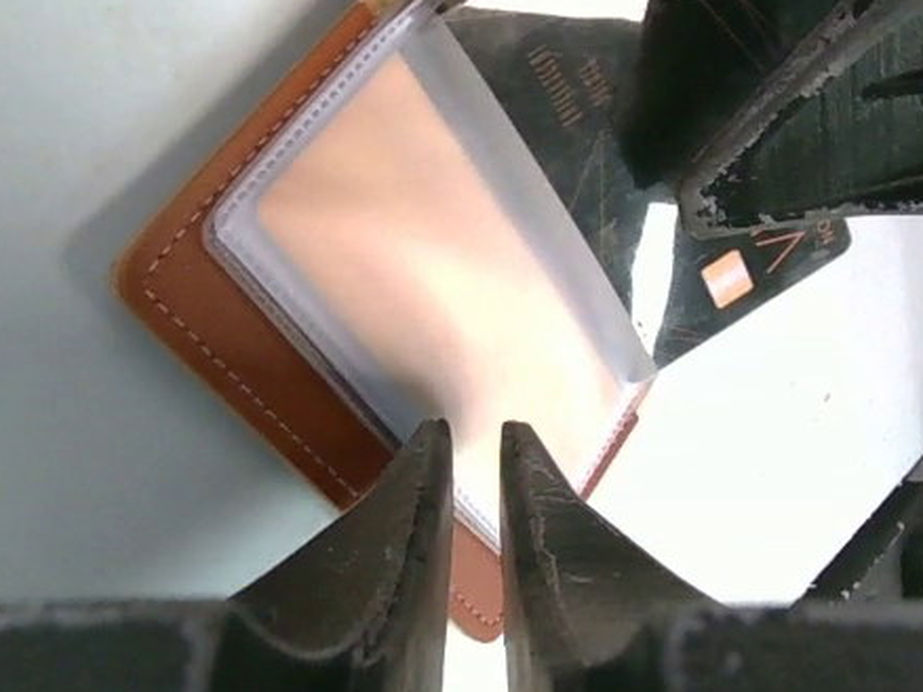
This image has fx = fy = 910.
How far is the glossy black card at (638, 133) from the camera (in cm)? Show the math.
Actual size ≈ 4.6 cm
Opposite edges: (555, 186), (777, 48)
Size in the image = √((777 − 555)² + (186 − 48)²) = 261 px
Distance = focal length × actual size ÷ size in the image = 910 × 4.6 ÷ 261 = 16.0 cm
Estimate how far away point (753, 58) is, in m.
0.158
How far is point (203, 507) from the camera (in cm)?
13.1
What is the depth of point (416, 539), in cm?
9.5
